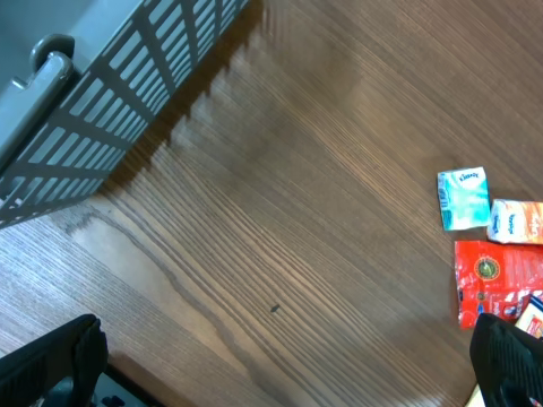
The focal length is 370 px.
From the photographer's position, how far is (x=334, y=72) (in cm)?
44.4

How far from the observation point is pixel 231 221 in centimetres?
43.6

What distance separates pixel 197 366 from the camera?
17.12 inches

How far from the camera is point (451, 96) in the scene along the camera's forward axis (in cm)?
45.5

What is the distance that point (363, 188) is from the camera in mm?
447

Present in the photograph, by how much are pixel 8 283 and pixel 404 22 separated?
1.826 feet

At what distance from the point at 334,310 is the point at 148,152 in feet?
0.948

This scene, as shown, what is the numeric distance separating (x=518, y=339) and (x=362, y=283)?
15.17 inches

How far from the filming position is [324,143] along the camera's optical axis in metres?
0.444

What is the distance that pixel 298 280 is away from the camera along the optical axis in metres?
0.442

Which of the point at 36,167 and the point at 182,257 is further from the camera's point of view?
the point at 182,257

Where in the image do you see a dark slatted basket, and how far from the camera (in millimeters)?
[97,126], 263 millimeters

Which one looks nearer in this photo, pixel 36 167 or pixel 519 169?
pixel 36 167

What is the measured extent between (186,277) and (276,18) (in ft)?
1.066

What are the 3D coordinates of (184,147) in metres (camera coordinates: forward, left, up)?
(0.431, 0.100, 0.065)

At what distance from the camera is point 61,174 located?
0.267 meters

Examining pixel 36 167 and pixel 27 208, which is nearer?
pixel 36 167

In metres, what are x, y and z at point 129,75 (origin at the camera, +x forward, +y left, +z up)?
(0.248, 0.094, 0.085)
